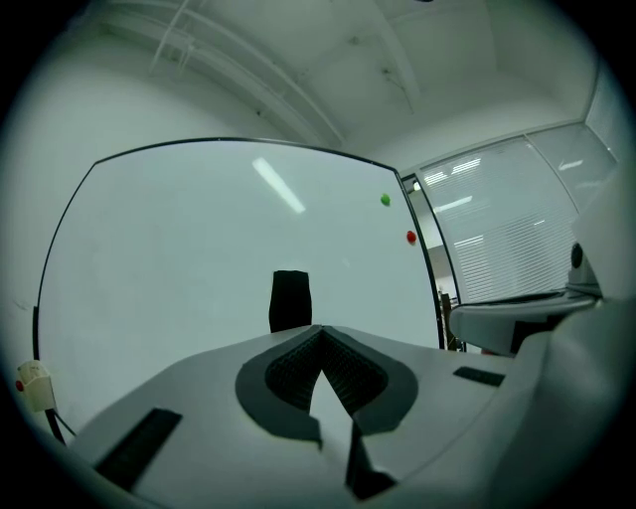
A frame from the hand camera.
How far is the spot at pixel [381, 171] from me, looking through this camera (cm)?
~42.1 cm
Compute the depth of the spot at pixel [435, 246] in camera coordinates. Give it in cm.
~115.7 cm
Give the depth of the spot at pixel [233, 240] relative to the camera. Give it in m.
~0.229 m
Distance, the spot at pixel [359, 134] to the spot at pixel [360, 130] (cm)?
~8.3 cm
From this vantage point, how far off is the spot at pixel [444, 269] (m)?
~1.030 m
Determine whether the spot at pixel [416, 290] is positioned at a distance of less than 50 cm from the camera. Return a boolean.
true
